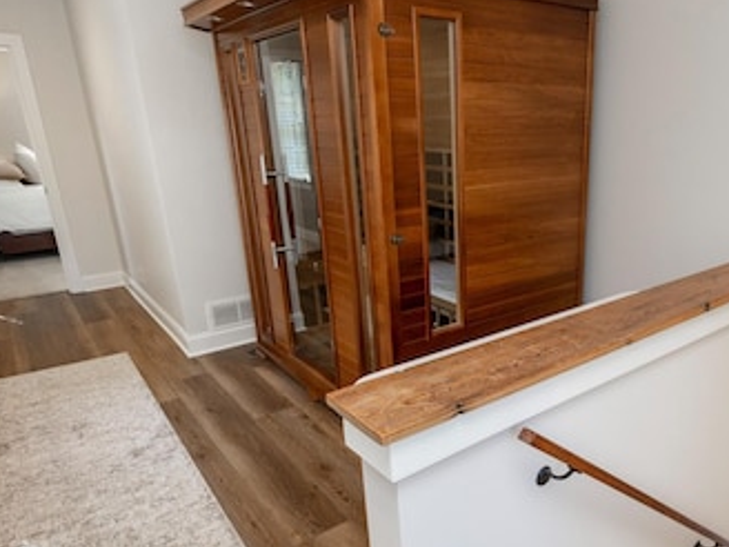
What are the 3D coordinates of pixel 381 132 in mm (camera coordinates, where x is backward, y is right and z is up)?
(-2220, 91, 528)

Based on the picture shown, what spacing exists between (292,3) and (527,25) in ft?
3.36

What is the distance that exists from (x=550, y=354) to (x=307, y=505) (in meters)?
1.56

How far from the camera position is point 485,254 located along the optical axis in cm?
255

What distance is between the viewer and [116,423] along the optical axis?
10.6ft

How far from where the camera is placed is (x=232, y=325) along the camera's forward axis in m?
4.16

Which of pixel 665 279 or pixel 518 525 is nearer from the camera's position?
pixel 518 525

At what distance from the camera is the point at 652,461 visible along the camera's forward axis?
4.97 feet

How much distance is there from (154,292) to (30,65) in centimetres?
212

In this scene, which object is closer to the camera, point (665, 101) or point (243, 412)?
point (665, 101)

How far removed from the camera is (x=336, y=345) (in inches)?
116

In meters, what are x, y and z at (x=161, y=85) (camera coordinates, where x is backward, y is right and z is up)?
(-3.73, -1.12, 1.07)

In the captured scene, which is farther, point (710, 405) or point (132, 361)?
point (132, 361)

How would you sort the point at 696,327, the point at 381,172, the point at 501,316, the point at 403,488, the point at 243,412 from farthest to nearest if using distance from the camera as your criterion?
the point at 243,412
the point at 501,316
the point at 381,172
the point at 696,327
the point at 403,488

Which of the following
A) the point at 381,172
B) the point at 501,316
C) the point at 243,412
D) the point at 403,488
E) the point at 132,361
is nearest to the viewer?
the point at 403,488

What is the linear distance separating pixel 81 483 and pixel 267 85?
2101 millimetres

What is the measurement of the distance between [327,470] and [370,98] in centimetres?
161

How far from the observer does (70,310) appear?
5248 millimetres

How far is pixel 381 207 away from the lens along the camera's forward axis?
2.29 metres

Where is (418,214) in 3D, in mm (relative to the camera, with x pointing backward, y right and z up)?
(-2376, 250, 238)

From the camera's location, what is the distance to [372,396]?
109cm

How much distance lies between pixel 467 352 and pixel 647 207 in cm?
178

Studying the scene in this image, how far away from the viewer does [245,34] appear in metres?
3.23
